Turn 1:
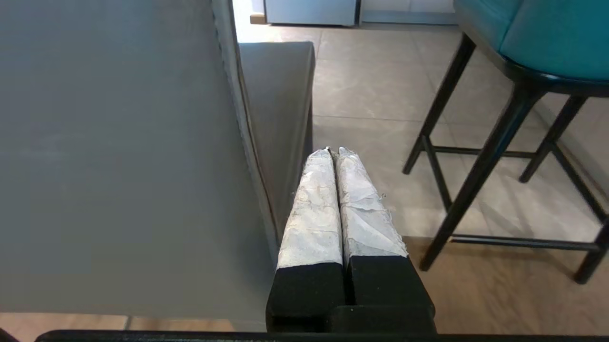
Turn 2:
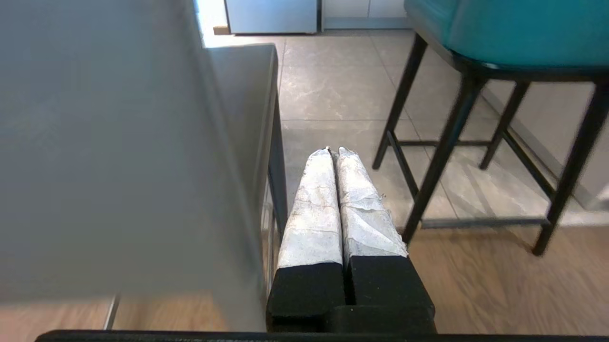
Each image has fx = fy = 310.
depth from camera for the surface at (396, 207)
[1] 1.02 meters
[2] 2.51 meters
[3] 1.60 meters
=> 1
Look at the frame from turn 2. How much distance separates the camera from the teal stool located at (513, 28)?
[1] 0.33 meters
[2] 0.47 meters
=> 2
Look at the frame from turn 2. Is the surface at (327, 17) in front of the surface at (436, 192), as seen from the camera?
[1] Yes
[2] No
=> 2
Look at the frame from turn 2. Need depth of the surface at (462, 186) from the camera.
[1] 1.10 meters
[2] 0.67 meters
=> 1
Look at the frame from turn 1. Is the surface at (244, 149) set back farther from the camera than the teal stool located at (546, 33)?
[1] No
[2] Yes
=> 1
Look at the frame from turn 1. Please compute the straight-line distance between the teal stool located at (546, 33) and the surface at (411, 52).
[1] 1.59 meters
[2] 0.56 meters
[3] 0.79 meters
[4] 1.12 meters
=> 1
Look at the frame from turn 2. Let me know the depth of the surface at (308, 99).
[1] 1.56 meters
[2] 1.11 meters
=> 1
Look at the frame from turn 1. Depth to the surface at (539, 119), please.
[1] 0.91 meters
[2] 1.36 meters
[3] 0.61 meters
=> 2
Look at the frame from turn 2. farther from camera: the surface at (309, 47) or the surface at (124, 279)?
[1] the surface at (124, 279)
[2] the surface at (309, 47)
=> 2
